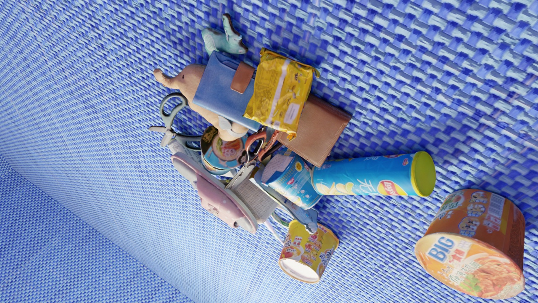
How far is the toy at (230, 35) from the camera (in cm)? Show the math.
Endpoints: (223, 14), (245, 53)
Real size ≈ 7.7 cm
Apparent size = √((245 - 223)² + (53 - 14)²) = 45 px
Focal length ≈ 390 px
Depth = focal length × real size / apparent size = 390 × 7.7 / 45 = 66.7 cm
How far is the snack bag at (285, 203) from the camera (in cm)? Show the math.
Endpoints: (253, 170), (317, 227)
Real size ≈ 19.1 cm
Apparent size = √((317 - 253)² + (227 - 170)²) = 86 px
Depth = focal length × real size / apparent size = 390 × 19.1 / 86 = 86.6 cm
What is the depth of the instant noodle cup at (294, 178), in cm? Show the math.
Endpoints: (268, 161), (321, 196)
Real size ≈ 13.2 cm
Apparent size = √((321 - 268)² + (196 - 161)²) = 64 px
Depth = focal length × real size / apparent size = 390 × 13.2 / 64 = 80.4 cm
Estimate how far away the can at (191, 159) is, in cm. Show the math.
Endpoints: (175, 137), (210, 174)
Real size ≈ 13.4 cm
Apparent size = √((210 - 175)² + (174 - 137)²) = 51 px
Depth = focal length × real size / apparent size = 390 × 13.4 / 51 = 102.5 cm
